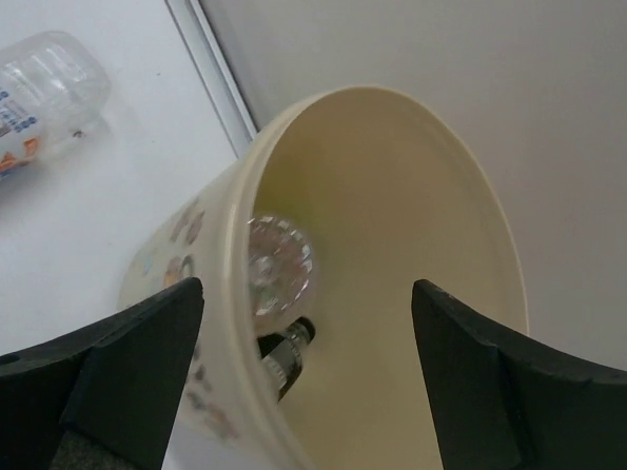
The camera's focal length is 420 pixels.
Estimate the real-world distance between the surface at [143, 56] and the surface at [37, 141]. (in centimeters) 16.7
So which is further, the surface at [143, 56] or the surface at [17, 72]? surface at [143, 56]
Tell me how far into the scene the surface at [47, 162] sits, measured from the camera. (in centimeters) 34.2
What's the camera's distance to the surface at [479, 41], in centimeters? 28.9
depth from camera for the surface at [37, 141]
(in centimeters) 29.6
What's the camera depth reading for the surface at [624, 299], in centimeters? 28.5
